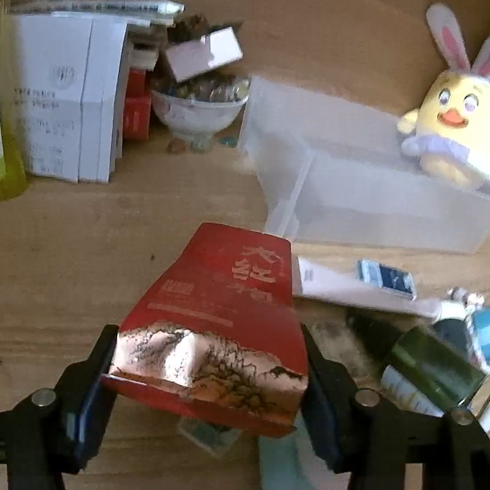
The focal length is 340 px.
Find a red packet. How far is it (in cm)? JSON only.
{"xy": [211, 346], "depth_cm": 8.5}
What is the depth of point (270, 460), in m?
0.123
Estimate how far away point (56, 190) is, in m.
0.251
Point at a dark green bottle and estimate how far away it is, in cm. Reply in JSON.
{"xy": [446, 378], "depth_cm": 12.3}
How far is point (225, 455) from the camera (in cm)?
13.1
